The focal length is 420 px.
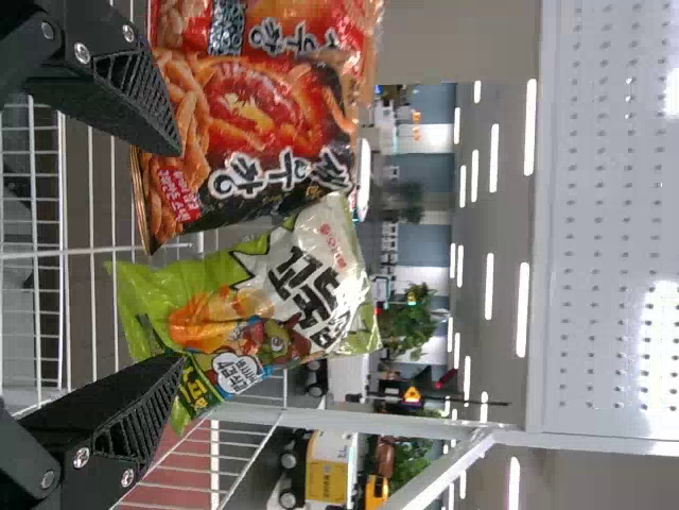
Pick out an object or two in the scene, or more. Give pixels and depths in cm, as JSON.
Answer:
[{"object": "green bag", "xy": [265, 292], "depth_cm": 36.4}]

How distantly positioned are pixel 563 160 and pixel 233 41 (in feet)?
1.043

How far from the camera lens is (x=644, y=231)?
38.1cm

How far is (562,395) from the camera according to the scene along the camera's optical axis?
39.7 cm

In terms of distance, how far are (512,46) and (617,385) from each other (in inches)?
66.84

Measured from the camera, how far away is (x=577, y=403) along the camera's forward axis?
1.298 ft

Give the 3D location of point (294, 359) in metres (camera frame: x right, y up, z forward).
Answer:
(-0.045, -0.097, 0.378)

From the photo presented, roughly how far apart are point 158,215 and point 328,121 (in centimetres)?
16.2

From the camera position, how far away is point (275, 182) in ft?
1.216

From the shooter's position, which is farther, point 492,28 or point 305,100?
point 492,28

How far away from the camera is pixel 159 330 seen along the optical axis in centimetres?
34.4

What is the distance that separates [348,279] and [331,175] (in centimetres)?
9.4

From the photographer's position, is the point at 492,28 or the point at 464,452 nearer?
the point at 464,452

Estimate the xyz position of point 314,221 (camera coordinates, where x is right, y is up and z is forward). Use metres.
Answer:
(-0.027, 0.028, 0.378)

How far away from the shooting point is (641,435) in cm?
39.1

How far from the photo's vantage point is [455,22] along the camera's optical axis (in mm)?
1545

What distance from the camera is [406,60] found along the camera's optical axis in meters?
1.868
